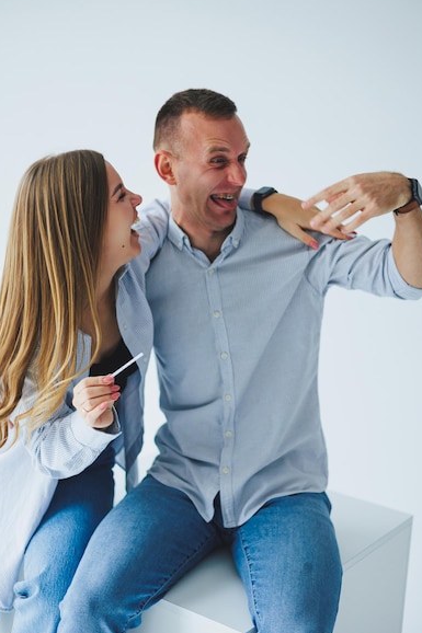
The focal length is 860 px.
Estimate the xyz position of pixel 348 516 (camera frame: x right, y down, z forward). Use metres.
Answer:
(0.31, 0.45, 1.93)

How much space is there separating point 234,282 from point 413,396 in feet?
3.62

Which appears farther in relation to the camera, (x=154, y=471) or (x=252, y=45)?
(x=252, y=45)

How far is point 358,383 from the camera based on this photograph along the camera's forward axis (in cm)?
276

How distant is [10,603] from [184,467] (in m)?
0.43

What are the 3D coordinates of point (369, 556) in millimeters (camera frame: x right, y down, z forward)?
(327, 495, 1785)

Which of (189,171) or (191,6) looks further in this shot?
(191,6)

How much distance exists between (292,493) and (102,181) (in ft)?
2.32

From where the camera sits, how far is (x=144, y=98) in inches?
116

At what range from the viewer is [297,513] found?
5.30 feet

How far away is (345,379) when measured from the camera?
2780 mm

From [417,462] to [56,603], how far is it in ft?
4.77

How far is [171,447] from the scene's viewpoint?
6.00 ft

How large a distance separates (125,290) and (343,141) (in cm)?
117

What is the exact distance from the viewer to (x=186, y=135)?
5.91 ft

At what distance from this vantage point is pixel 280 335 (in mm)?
1773

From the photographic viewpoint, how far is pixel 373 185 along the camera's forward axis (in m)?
1.54

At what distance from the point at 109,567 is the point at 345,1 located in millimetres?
1784

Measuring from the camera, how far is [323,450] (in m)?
1.79

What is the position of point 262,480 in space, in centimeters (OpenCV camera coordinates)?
(10, 32, 171)

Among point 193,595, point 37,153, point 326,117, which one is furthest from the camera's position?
point 37,153

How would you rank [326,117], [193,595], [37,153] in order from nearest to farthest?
[193,595]
[326,117]
[37,153]

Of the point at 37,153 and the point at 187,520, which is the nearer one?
the point at 187,520
